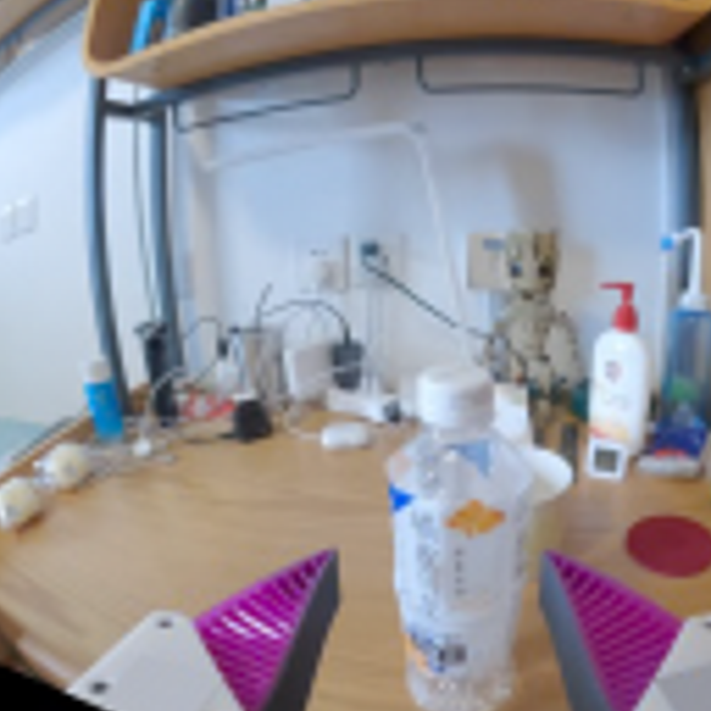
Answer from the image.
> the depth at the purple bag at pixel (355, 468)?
Can't see any purple bag
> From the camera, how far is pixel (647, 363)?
43.7 cm
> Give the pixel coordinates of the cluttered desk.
(147, 524)
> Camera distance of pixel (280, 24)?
45.3 cm
